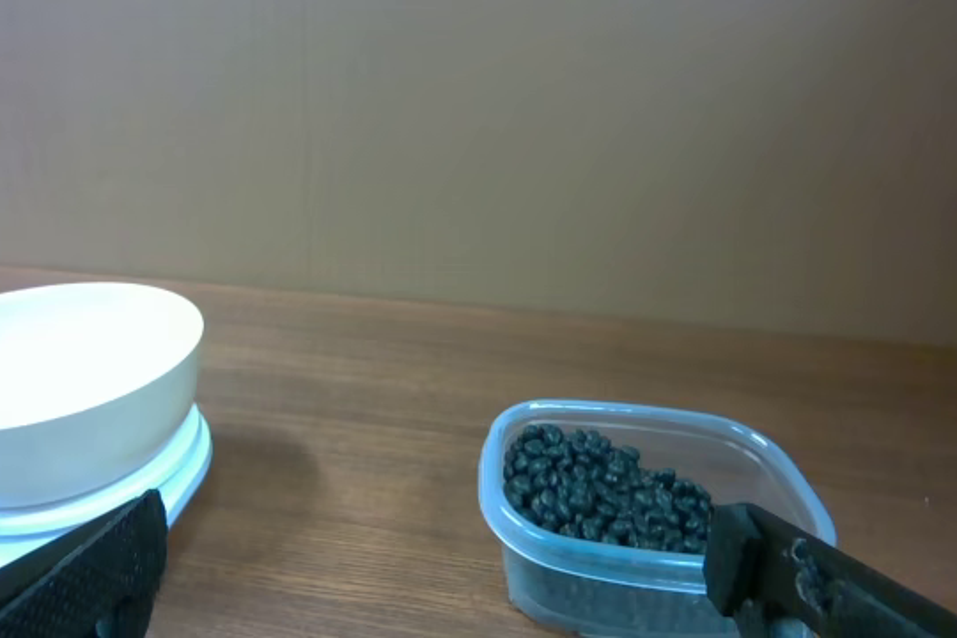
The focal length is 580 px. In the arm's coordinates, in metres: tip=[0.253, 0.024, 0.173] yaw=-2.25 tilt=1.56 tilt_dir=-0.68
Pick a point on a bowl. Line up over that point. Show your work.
Bowl: at (39, 387)
Where the gripper would land: below the picture
Error right in the picture ≈ -0.256 m
Error up in the picture ≈ 0.237 m
Picture right, in the arm's axes = (cos(yaw), sin(yaw)) = (cos(-2.25), sin(-2.25)) = (-0.628, -0.778)
Picture up, in the arm's axes = (-sin(yaw), cos(yaw)) = (0.778, -0.628)
Move = error right × picture right + error up × picture up = -0.256 × (-0.628, -0.778) + 0.237 × (0.778, -0.628) = (0.345, 0.050) m
New position = tip + move = (0.253, 0.024) + (0.345, 0.050) = (0.598, 0.074) m
Distance to move = √(0.345² + 0.050²) = 0.349 m
Lined up before the move (within 0.02 m)? 0.349 ≥ 0.02, so no
